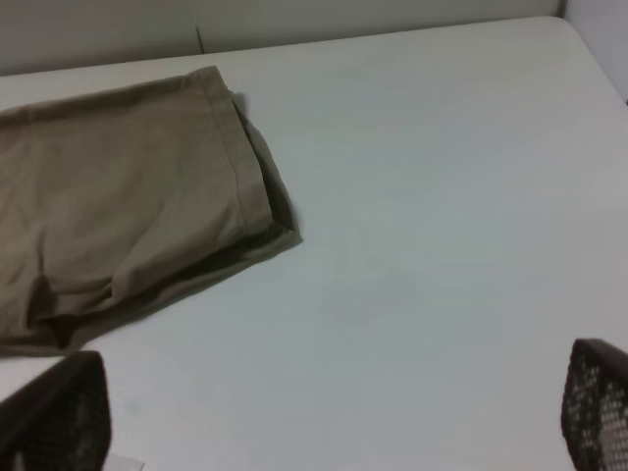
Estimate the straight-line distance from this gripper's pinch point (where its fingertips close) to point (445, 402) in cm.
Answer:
34.1

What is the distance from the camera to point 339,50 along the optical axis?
2.414 feet

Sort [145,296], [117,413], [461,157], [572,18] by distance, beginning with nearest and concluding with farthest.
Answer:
1. [117,413]
2. [145,296]
3. [461,157]
4. [572,18]

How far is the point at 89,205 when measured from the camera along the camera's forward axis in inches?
22.55

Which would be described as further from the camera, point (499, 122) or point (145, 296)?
point (499, 122)

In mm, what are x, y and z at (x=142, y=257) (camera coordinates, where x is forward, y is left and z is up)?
(508, 147, -18)

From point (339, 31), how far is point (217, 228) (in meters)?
0.351

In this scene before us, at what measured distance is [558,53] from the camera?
703 mm

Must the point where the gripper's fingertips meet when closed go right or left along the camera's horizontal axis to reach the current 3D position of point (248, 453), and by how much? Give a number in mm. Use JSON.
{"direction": "left", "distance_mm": 49}

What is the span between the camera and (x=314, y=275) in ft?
1.696

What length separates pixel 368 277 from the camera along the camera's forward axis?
51.2cm

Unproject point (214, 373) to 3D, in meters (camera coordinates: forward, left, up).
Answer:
(0.462, 0.078, -0.106)

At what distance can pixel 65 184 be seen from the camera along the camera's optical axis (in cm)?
59.5

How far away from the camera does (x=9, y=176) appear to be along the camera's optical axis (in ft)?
2.002

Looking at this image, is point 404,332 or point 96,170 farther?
point 96,170

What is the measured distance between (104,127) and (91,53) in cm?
15.2

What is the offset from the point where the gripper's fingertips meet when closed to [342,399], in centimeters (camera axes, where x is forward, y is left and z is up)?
(32.1, -1.7, -9.1)

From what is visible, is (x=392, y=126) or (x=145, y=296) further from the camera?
(x=392, y=126)

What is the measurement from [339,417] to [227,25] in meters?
0.501

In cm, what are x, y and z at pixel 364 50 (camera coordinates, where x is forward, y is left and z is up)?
(73.2, -5.9, 22.7)

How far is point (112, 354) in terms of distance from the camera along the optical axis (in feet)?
1.569

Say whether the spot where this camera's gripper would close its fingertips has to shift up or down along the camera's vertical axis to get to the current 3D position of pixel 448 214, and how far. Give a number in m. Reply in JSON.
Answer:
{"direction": "up", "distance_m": 0.050}

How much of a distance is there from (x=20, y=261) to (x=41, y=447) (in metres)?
0.481

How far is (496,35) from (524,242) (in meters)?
0.329

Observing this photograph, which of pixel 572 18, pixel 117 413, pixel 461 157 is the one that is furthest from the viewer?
pixel 572 18

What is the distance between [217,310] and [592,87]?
47.1cm

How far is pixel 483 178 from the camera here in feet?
1.903
